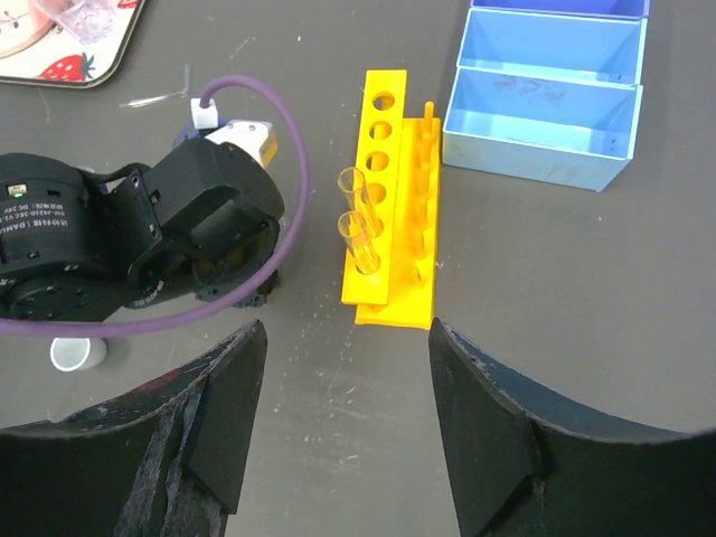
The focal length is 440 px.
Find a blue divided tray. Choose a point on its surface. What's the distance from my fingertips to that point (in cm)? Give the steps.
Where the fingertips would meet: at (346, 331), depth ≈ 14.9 cm
Blue divided tray: at (520, 44), depth ≈ 47.4 cm
Forward = object depth - fingertip depth = 47.4 - 14.9 = 32.5 cm
Right of the fingertips ≈ 18.1 cm
Down from the fingertips ≈ -26.9 cm
Distance = sqrt(forward^2 + right^2 + down^2) = sqrt(32.5^2 + 18.1^2 + (-26.9)^2) = 45.9 cm
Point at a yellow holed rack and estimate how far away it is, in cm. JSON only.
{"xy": [398, 148], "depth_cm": 39.6}
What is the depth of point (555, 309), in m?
0.426
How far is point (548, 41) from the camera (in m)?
0.462
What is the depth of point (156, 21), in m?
0.608
